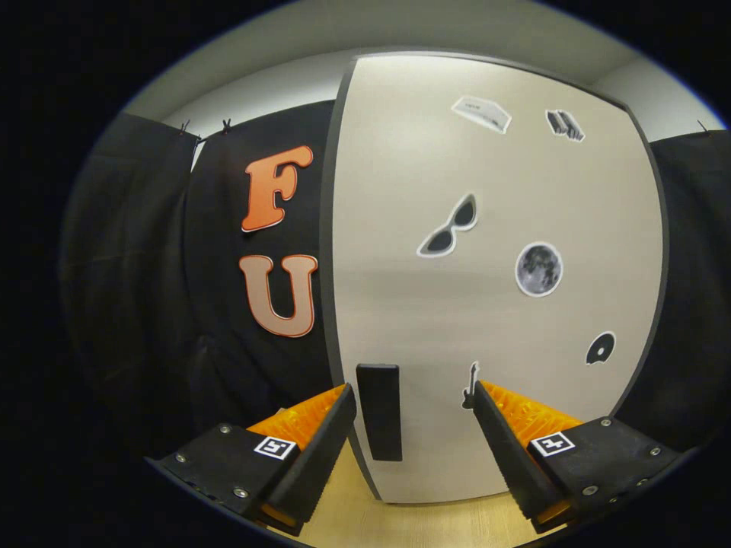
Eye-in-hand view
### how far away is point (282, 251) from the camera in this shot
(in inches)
~30.2 inches

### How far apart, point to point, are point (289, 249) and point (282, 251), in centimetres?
~3.0 centimetres

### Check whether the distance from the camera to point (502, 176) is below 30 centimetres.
yes

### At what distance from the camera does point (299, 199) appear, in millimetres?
~758 millimetres

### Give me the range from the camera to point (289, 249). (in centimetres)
~76.0 centimetres

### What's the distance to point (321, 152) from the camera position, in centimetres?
~75.3 centimetres

